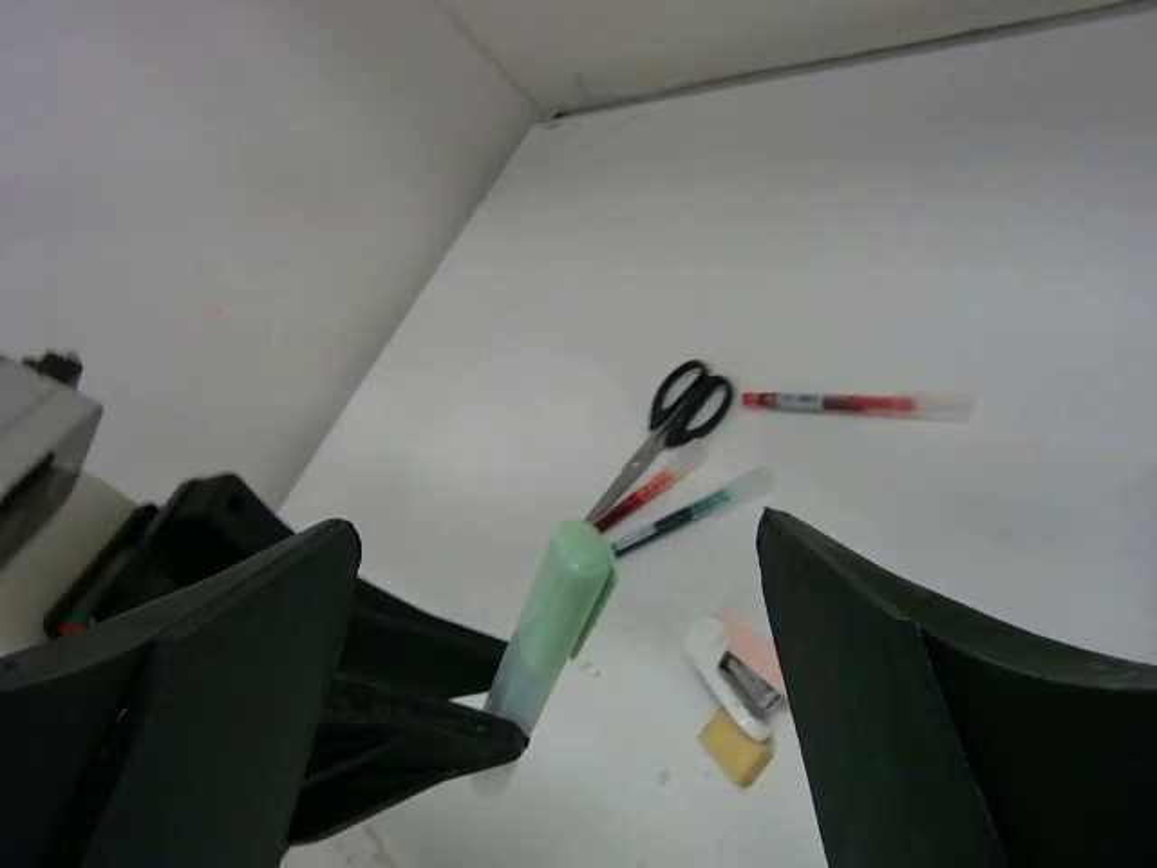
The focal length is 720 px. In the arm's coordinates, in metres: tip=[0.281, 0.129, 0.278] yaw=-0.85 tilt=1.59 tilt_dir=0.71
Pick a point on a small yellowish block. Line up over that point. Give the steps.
Small yellowish block: pixel (736, 754)
Where the gripper would land: (924, 798)
Gap right in the image ≈ -0.080 m
Gap up in the image ≈ 0.032 m
Image right, in the arm's axes = (cos(yaw), sin(yaw)) = (cos(-0.85), sin(-0.85)) = (0.660, -0.751)
Image up, in the arm's axes = (-sin(yaw), cos(yaw)) = (0.751, 0.660)
Move = gap right × image right + gap up × image up = -0.080 × (0.660, -0.751) + 0.032 × (0.751, 0.660) = (-0.029, 0.081) m
Goal = tip + move = (0.281, 0.129) + (-0.029, 0.081) = (0.252, 0.210) m
Distance to move = √((-0.029)² + 0.081²) = 0.086 m
Lined up to begin with (within 0.02 m)? 0.086 ≥ 0.02, so no
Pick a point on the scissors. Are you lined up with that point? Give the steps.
Scissors: pixel (673, 415)
Where the gripper would land: (924, 798)
Gap right in the image ≈ -0.089 m
Gap up in the image ≈ 0.262 m
Image right, in the arm's axes = (cos(yaw), sin(yaw)) = (cos(-0.85), sin(-0.85)) = (0.660, -0.751)
Image up, in the arm's axes = (-sin(yaw), cos(yaw)) = (0.751, 0.660)
Move = gap right × image right + gap up × image up = -0.089 × (0.660, -0.751) + 0.262 × (0.751, 0.660) = (0.138, 0.240) m
Goal = tip + move = (0.281, 0.129) + (0.138, 0.240) = (0.419, 0.369) m
Distance to move = √(0.138² + 0.240²) = 0.277 m
Lined up (within 0.02 m)? 0.277 ≥ 0.02, so no
